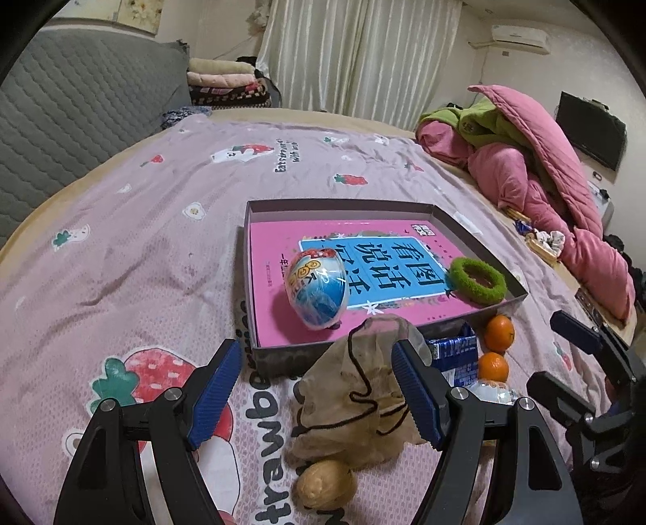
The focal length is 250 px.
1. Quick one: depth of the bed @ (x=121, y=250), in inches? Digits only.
9.1
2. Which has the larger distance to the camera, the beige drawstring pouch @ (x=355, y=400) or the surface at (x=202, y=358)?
surface at (x=202, y=358)
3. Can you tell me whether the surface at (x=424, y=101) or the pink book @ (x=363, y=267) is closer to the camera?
pink book @ (x=363, y=267)
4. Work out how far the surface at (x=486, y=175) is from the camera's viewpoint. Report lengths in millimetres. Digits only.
627
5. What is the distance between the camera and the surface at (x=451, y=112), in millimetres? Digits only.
854
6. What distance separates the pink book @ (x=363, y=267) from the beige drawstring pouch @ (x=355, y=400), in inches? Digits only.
6.9
